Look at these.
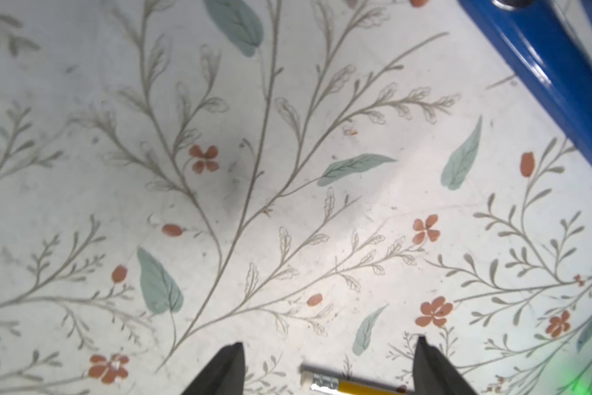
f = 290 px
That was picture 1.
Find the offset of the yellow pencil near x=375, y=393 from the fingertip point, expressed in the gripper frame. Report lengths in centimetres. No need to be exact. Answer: 2 to the right, then 8 down, then 4 forward
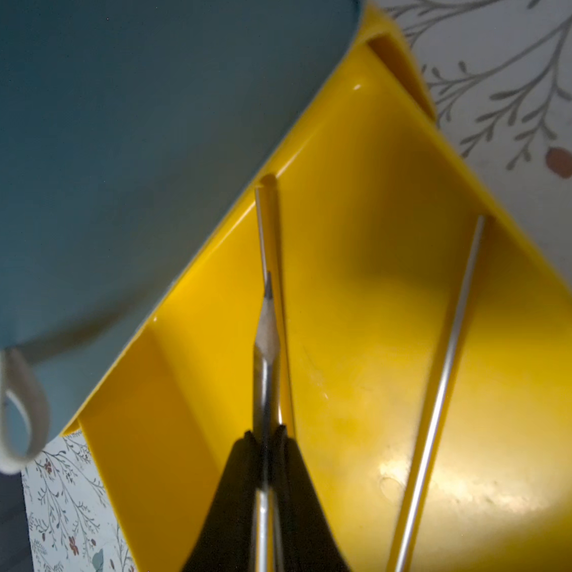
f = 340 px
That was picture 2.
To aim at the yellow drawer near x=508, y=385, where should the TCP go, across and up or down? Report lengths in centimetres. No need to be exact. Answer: 8 to the right, then 0 up
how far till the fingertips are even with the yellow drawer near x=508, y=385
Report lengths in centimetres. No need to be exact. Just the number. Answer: 2
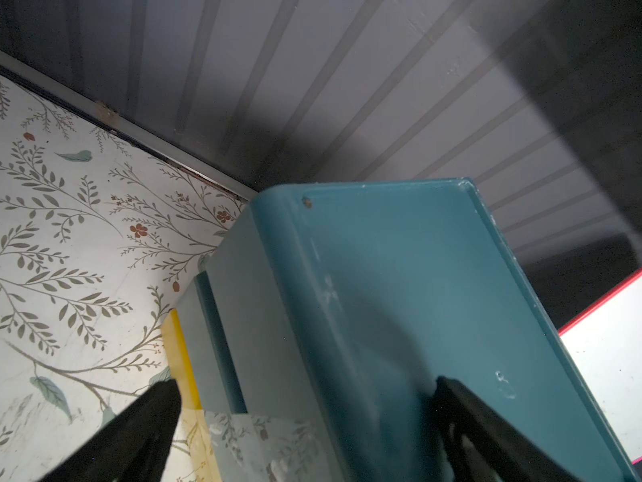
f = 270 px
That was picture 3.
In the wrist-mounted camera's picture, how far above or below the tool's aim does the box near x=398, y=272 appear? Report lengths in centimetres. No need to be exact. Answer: 3 up
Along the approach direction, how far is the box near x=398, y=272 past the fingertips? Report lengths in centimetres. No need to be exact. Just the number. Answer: 3
